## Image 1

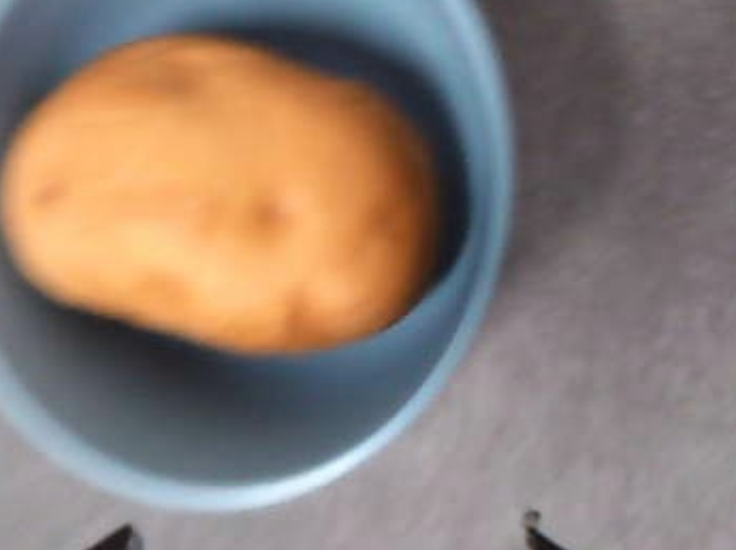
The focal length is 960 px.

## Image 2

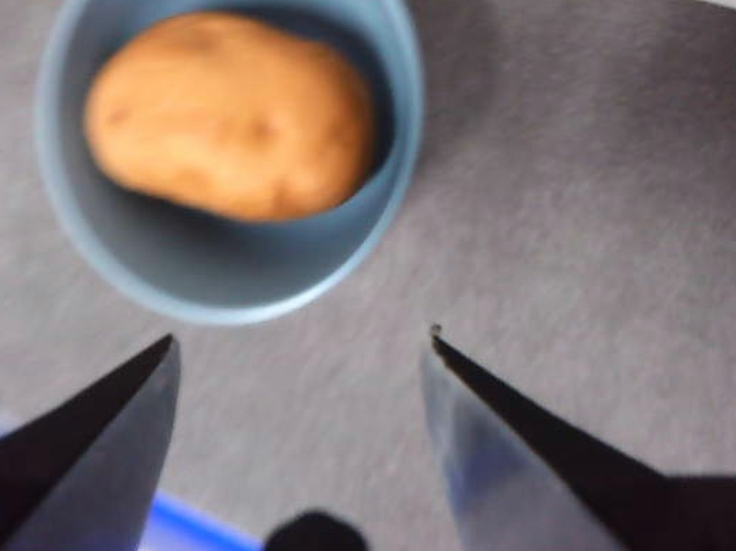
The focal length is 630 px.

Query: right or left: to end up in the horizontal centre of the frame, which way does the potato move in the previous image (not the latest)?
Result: Right
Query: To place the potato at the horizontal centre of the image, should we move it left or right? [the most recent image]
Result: Right
